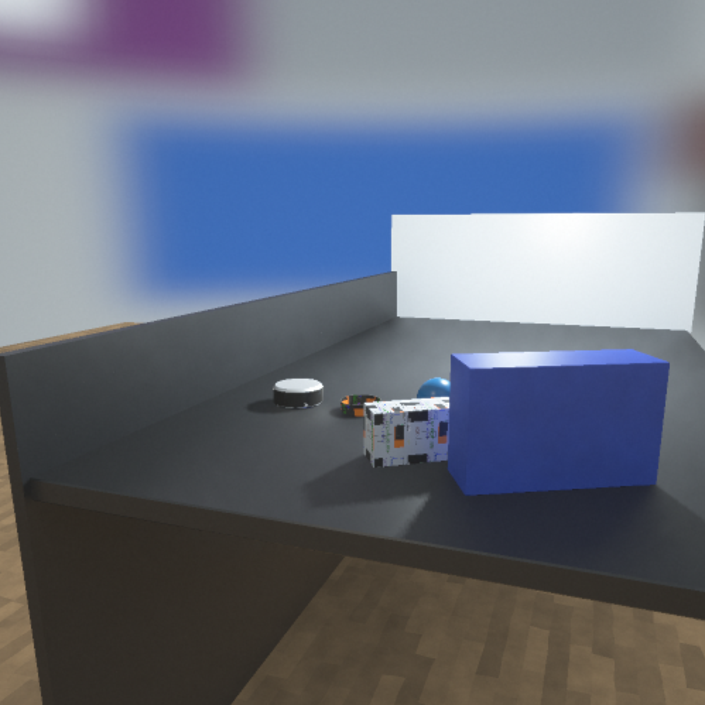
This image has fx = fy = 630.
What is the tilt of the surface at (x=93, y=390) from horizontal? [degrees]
90 degrees
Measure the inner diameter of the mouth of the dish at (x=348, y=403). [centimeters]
7 cm
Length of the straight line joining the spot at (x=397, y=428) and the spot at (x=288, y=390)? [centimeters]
31 cm
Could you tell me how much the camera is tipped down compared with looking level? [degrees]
11 degrees
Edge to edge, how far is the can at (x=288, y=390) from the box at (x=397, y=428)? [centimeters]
24 cm
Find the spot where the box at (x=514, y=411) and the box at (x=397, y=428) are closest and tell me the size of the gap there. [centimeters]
3 cm
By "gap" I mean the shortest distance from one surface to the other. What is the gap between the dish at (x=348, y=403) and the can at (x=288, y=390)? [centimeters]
4 cm
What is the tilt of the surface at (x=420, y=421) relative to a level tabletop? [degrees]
90 degrees
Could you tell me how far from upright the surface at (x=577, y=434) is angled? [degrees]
0 degrees
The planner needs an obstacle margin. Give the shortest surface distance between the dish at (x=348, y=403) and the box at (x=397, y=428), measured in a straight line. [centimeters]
17 cm
